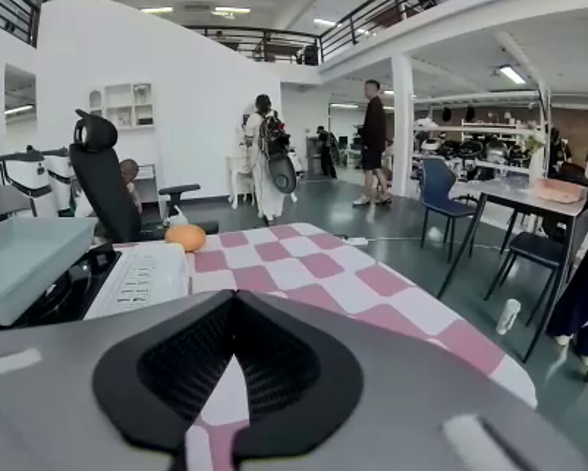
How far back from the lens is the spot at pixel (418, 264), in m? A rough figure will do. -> ~1.9 m
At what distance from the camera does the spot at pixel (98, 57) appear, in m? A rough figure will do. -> ~1.7 m
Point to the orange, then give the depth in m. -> (185, 238), 0.4 m
